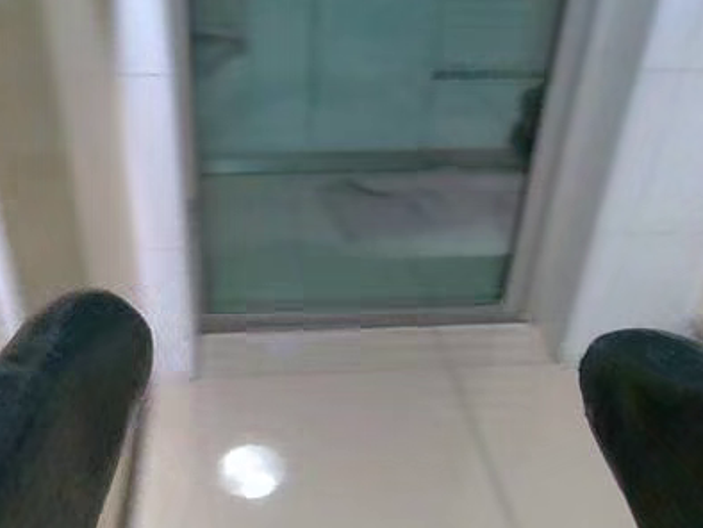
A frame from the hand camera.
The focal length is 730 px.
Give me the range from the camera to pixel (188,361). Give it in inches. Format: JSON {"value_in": 44.0}
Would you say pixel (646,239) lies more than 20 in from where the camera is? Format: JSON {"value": true}
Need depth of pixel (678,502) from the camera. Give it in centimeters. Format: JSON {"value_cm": 8.0}
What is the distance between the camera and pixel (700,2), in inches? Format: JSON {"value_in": 38.9}
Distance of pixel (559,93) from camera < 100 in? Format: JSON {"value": true}
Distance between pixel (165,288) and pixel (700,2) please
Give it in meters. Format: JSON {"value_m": 0.824}
